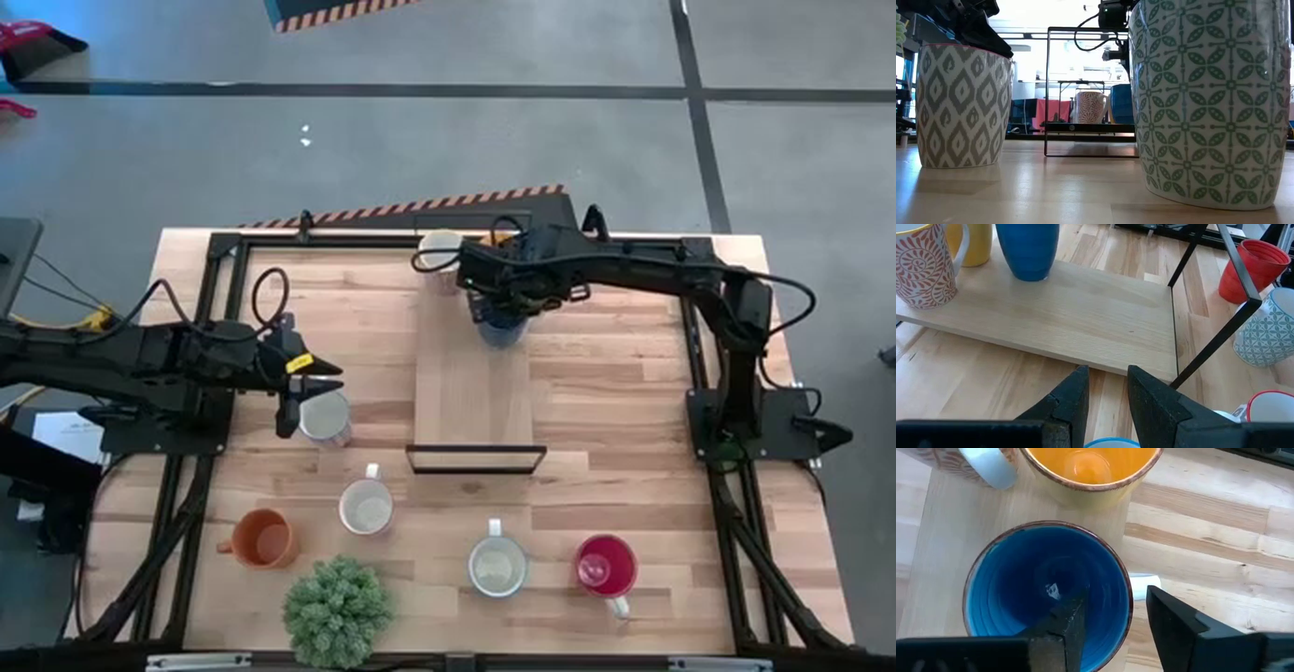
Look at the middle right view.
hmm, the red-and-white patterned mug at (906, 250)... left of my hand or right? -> left
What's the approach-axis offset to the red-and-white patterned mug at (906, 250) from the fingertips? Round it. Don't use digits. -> fifteen centimetres
